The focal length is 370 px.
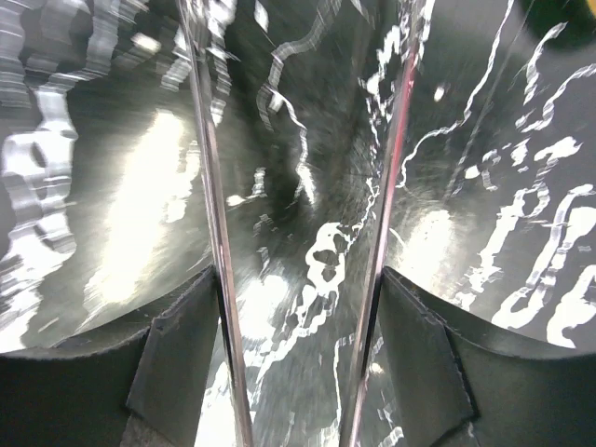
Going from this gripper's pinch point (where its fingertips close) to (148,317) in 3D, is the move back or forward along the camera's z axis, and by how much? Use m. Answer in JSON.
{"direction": "back", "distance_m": 0.056}

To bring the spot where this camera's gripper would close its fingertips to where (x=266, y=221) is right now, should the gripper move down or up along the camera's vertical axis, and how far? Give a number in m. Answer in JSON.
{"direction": "up", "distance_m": 0.023}

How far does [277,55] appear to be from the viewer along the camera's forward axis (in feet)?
0.618

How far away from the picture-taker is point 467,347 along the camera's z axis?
6.9 cm

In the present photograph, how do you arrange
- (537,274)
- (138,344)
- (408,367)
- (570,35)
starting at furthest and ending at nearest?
(537,274), (570,35), (408,367), (138,344)

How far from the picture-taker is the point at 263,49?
0.614 feet

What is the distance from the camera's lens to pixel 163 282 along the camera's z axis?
0.690 ft

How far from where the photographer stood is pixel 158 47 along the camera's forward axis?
18.3 cm

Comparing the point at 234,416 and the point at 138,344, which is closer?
the point at 138,344

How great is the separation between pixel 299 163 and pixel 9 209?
0.159 meters

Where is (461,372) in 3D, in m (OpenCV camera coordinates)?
(0.031, 0.028, 0.070)

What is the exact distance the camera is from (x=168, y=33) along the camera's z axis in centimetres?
18.2

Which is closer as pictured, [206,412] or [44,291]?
[44,291]

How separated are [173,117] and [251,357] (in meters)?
0.147

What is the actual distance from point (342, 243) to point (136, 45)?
15.1 centimetres

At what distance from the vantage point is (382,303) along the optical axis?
137 mm

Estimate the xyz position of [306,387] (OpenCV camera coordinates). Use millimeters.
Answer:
(3, 103, 233)

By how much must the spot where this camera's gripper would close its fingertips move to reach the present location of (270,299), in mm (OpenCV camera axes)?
(-17, 23, 68)

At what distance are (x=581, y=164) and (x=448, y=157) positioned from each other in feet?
0.273

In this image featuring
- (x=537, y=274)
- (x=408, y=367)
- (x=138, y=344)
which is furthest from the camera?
(x=537, y=274)

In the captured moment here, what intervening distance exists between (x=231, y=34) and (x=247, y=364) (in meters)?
0.188

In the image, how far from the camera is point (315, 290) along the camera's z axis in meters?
0.219

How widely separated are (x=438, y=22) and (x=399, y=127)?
2.23 inches

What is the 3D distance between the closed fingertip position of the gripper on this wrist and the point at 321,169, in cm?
7.6

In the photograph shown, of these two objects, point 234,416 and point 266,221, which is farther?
point 234,416

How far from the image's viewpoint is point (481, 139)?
206 mm

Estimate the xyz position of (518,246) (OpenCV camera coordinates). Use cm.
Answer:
(13.3, 1.2, 22.3)
